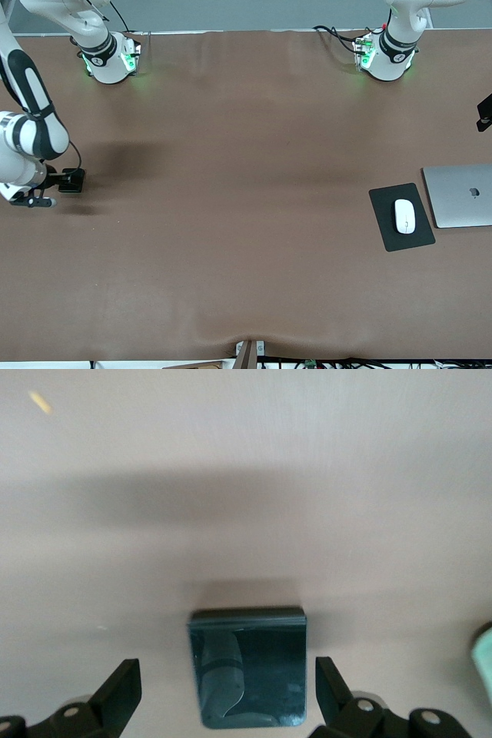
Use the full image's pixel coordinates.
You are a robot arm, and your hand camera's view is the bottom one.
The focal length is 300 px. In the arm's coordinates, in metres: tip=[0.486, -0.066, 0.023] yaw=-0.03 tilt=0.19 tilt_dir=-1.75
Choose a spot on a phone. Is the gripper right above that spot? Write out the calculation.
Phone: pixel (248, 666)
Going straight down, the gripper lands at: (230, 642)
Gap right in the image: about 0.011 m
Gap up in the image: about -0.019 m
Image right, in the arm's axes = (cos(yaw), sin(yaw)) = (cos(-0.03), sin(-0.03)) = (1.000, -0.030)
Image up, in the arm's axes = (-sin(yaw), cos(yaw)) = (0.030, 1.000)
Move = gap right * image right + gap up * image up = 0.011 * (1.000, -0.030) + (-0.019) * (0.030, 1.000) = (0.010, -0.019) m
Goal = tip + move = (0.486, -0.066) + (0.010, -0.019) = (0.496, -0.085) m
Length of the move = sqrt(0.010^2 + (-0.019)^2) = 0.021 m
Lined up (within 0.02 m)? 0.021 >= 0.02, so no
